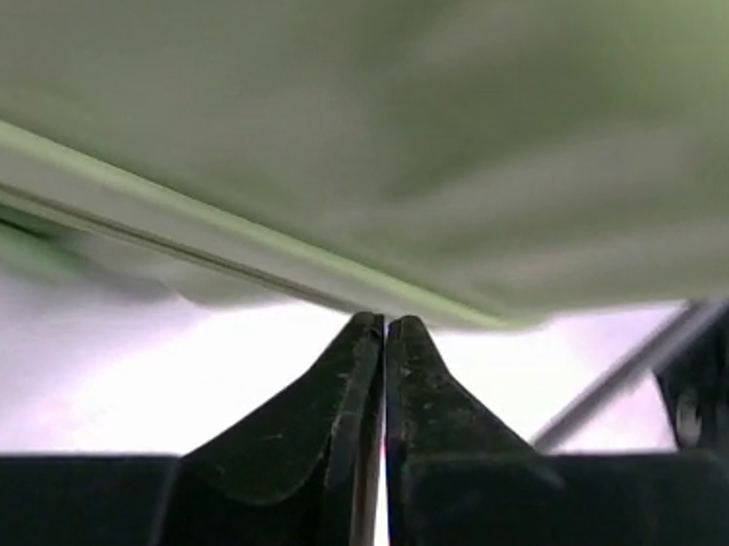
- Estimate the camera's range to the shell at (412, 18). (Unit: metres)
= 0.088
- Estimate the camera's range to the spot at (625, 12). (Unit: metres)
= 0.083
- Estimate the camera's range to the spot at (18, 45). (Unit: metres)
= 0.108
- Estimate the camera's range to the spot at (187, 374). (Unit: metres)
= 0.290
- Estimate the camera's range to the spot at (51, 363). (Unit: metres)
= 0.260
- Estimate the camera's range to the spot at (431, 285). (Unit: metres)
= 0.165
